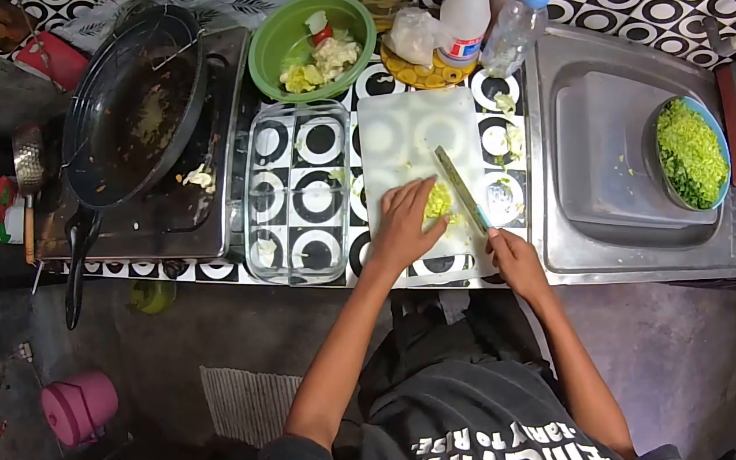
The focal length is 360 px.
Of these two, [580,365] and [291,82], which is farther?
[291,82]

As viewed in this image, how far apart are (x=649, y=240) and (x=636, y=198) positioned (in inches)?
3.99

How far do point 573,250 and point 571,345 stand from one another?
0.715 ft

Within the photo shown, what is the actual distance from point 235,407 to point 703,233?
183.5 centimetres

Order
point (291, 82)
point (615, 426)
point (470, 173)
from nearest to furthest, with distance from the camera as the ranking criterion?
point (615, 426)
point (291, 82)
point (470, 173)

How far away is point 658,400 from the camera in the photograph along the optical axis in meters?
1.21

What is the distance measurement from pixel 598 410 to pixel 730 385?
2.27 metres

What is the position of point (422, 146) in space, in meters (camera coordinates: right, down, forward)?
(0.087, -0.139, 0.575)

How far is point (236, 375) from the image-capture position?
1455 millimetres

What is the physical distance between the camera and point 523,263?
0.45 metres

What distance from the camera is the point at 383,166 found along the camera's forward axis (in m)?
0.58

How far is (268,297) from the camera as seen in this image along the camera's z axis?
1.44 metres

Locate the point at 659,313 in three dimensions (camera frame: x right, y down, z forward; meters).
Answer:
(1.364, 0.387, 1.232)

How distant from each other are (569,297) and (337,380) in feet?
4.13

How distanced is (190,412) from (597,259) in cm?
184.1

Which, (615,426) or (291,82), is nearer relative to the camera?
(615,426)

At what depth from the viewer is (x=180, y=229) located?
507 mm

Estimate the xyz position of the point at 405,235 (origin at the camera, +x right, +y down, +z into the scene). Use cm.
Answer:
(5.4, 0.7, 50.6)

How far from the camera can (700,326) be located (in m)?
1.20

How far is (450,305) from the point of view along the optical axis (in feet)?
4.28

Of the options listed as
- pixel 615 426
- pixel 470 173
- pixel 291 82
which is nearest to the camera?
pixel 615 426

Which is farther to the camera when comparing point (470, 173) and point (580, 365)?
point (470, 173)

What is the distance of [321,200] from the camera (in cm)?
58.5
